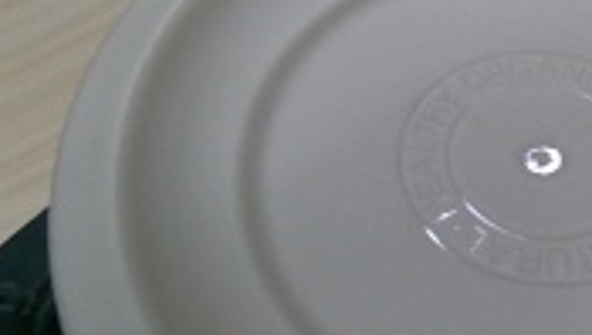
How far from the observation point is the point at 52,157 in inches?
11.82

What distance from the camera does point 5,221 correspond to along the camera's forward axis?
28.8cm

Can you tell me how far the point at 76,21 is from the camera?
1.111 feet

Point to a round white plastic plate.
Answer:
(570,201)

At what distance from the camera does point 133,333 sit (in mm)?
64
